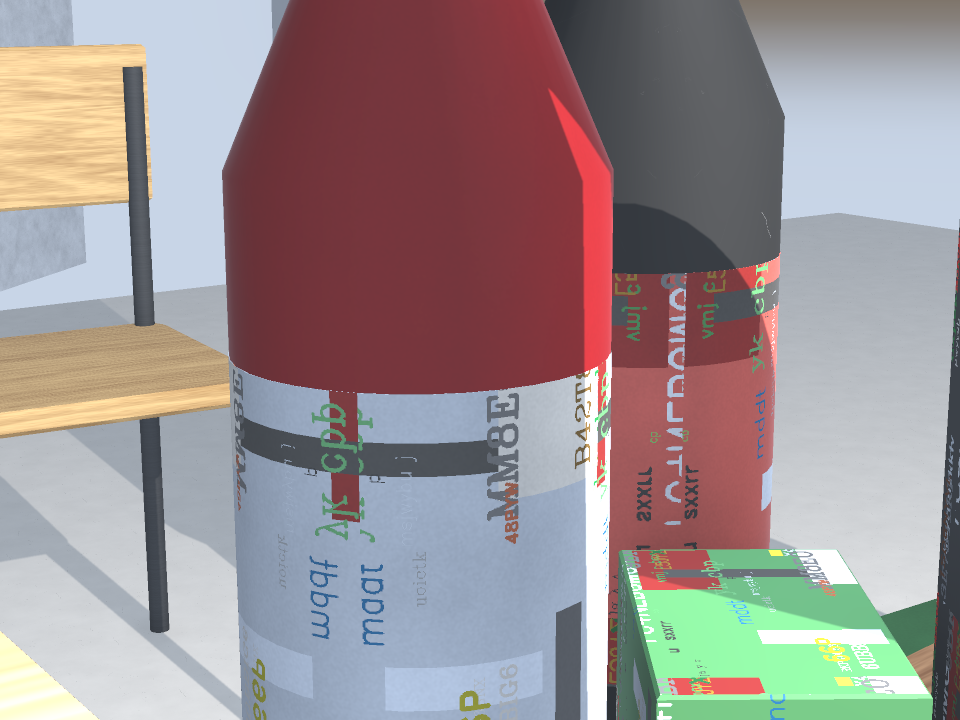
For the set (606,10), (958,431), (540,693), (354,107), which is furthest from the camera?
(606,10)

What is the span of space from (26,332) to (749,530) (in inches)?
170.21

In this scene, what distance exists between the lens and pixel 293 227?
298 mm

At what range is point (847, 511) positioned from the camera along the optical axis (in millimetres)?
3007

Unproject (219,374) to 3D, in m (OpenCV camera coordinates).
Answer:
(-0.322, 0.018, 2.070)

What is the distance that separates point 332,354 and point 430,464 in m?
0.03

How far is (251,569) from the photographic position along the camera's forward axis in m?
0.32

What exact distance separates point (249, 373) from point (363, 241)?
0.04 m

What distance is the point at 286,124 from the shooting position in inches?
11.83

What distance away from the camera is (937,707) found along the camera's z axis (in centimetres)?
39.0

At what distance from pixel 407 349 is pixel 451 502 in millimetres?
29

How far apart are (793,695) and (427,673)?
7.9cm

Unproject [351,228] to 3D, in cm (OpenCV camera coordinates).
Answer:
(-2.2, -2.3, 29.3)

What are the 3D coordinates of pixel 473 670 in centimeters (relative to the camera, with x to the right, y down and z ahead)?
(-0.1, 5.8, 31.1)

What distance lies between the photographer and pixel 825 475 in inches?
126.95

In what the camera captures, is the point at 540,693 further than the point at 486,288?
Yes

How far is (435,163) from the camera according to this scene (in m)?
0.29

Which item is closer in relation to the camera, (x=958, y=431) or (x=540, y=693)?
(x=540, y=693)

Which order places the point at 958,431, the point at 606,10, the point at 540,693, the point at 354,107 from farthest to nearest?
the point at 606,10 → the point at 958,431 → the point at 540,693 → the point at 354,107

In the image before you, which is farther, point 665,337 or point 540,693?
point 665,337

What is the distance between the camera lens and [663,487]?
1.401 feet

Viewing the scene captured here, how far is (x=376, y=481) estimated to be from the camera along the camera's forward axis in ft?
0.99

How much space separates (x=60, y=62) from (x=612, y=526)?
195.7 cm
